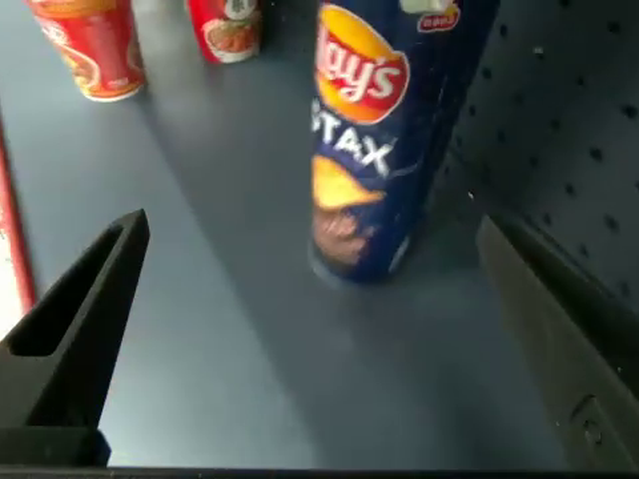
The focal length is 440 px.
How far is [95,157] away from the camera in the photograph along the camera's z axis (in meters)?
0.39

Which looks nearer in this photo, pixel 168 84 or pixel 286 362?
pixel 286 362

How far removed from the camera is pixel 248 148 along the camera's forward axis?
1.308 ft

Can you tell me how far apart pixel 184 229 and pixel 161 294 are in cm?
6.0

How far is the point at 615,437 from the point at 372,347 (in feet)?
0.71

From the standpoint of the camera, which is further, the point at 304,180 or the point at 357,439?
the point at 304,180

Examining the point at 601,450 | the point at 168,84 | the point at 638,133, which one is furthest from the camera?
the point at 168,84

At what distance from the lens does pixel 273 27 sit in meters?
0.49

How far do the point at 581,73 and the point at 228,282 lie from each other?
246 mm

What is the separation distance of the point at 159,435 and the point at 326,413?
10.1 cm

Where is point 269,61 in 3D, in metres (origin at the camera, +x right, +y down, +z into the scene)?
(-0.056, -0.197, 0.479)

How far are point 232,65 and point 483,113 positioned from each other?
11.44 inches

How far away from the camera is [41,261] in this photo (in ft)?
1.06

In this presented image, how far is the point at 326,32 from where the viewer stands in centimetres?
18.1

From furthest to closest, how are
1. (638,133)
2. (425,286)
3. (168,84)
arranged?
(168,84) → (425,286) → (638,133)

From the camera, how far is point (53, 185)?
1.213ft

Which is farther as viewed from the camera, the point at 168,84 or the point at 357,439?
the point at 168,84

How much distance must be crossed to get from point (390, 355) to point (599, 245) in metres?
0.14

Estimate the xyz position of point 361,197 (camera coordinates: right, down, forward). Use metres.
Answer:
(0.022, -0.023, 0.239)

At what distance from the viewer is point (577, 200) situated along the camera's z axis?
0.27m

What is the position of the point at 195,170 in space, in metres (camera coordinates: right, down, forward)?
(-0.112, -0.061, 0.382)

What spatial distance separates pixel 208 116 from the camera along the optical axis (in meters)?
0.42

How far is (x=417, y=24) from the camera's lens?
16.2 cm
